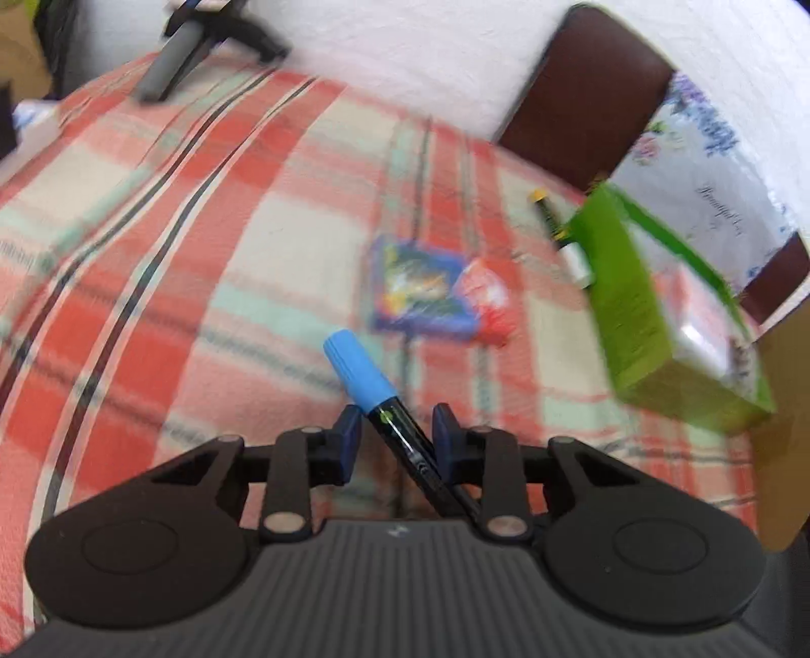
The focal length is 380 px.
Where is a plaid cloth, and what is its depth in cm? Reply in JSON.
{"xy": [184, 247], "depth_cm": 18.6}
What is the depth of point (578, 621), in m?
0.038
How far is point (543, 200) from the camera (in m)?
0.360
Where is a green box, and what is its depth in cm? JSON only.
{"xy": [648, 375], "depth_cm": 21.7}
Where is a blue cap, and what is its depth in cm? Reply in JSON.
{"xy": [367, 384], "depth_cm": 15.6}
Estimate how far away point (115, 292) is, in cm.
15.6
